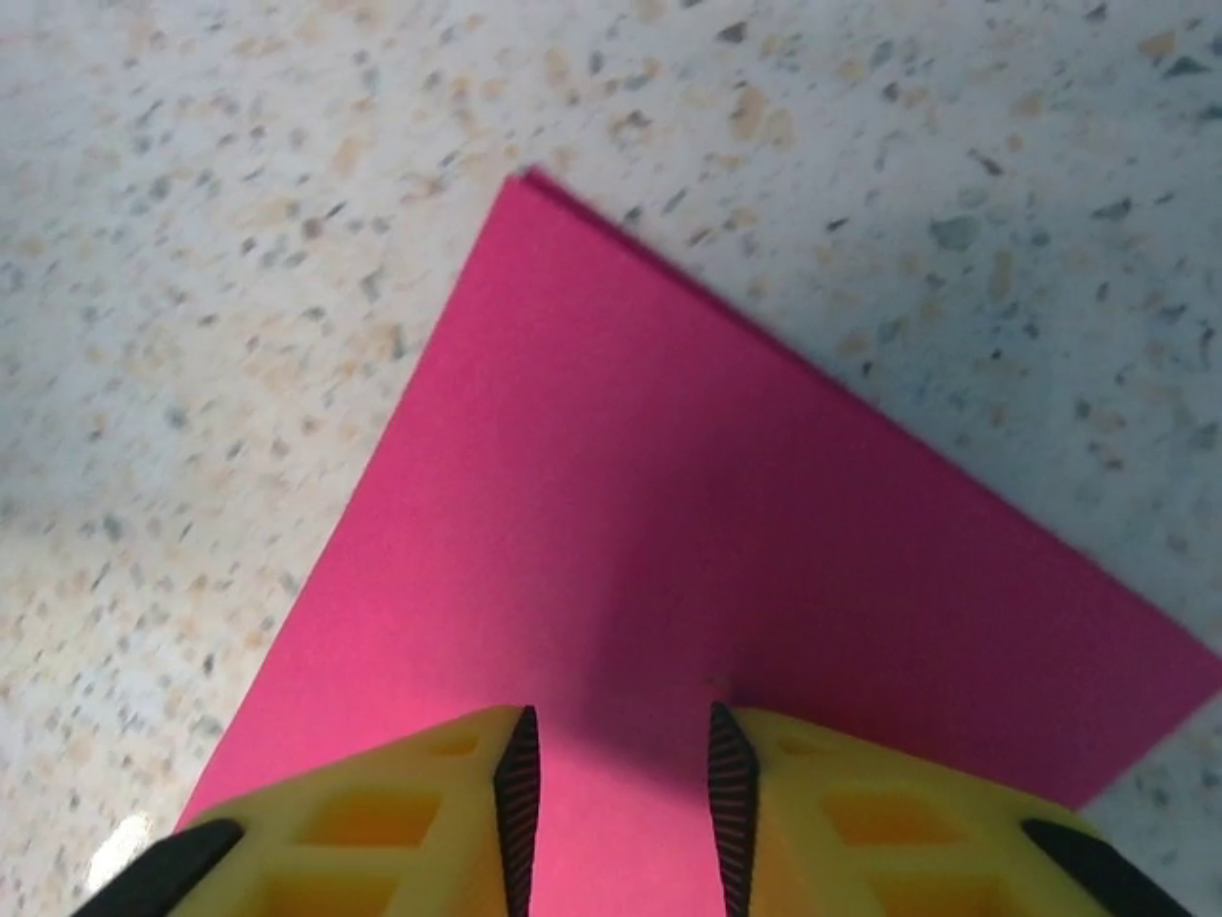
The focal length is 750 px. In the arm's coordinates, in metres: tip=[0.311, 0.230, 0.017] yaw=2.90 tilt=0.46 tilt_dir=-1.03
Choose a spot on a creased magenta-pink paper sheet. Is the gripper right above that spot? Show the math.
Creased magenta-pink paper sheet: at (621, 516)
Going straight down, the gripper lands at: (642, 718)
Error right in the image ≈ -0.003 m
Error up in the image ≈ 0.027 m
Image right, in the arm's axes = (cos(yaw), sin(yaw)) = (cos(2.90), sin(2.90)) = (-0.971, 0.239)
Image up, in the arm's axes = (-sin(yaw), cos(yaw)) = (-0.239, -0.971)
Move = error right · image right + error up · image up = -0.003 · (-0.971, 0.239) + 0.027 · (-0.239, -0.971) = (-0.004, -0.027) m
New position = tip + move = (0.311, 0.230) + (-0.004, -0.027) = (0.307, 0.203) m
Length of the move = √((-0.004)² + (-0.027)²) = 0.027 m
Lined up (within 0.02 m)? 0.027 ≥ 0.02, so no
